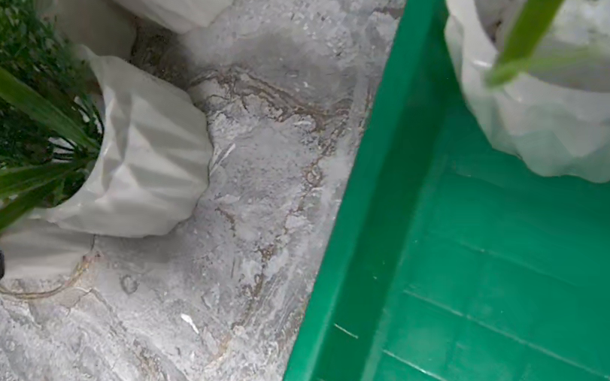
> Estimate the depth separation of pixel <115, 182> relative to pixel <357, 275>.
Approx. 33 millimeters
> I need to know: is pixel <386, 373> nearer the camera than pixel <412, 16> is?
No
> Is pixel <559, 89> less than 330 millimeters from the camera?
Yes
> Report the depth value at pixel <7, 207>.
Approx. 213 millimeters
> Tell me how far it is between pixel <412, 16> and pixel <7, 207>.
Approx. 187 millimeters
> What's the distance between pixel <93, 130> and pixel <559, 89>?
Approx. 192 millimeters
